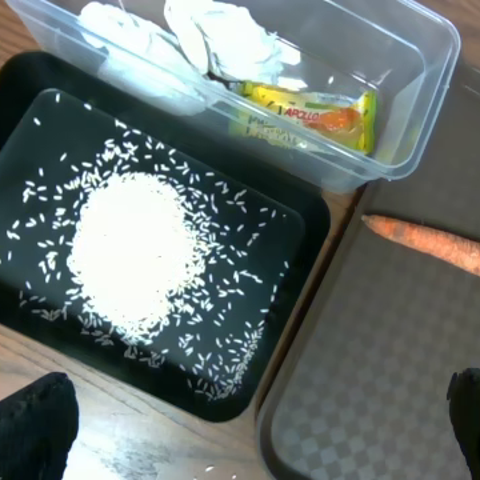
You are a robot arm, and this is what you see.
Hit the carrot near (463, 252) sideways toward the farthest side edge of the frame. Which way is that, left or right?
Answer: Left
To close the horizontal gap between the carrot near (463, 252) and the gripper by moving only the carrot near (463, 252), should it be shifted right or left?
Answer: Left
